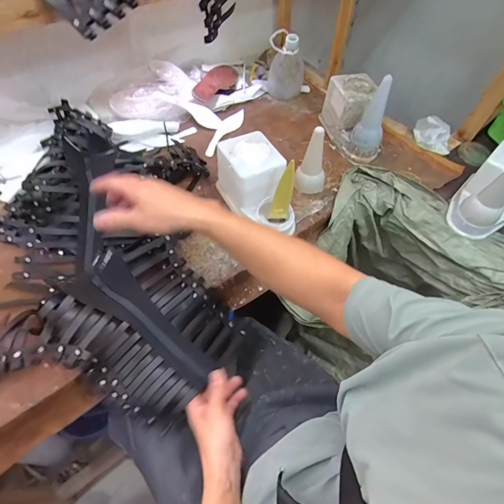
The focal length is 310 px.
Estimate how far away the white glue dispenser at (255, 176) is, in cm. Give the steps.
Edge pixels: (258, 130), (258, 222)
True size ≈ 18.0 cm
Size in the image = 222 − 130 = 92 px
Depth = focal length × true size / size in the image = 310 × 18.0 / 92 = 60.7 cm
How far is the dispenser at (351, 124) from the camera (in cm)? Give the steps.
Edge pixels: (355, 73), (355, 164)
True size ≈ 21.5 cm
Size in the image = 164 − 73 = 91 px
Depth = focal length × true size / size in the image = 310 × 21.5 / 91 = 73.2 cm
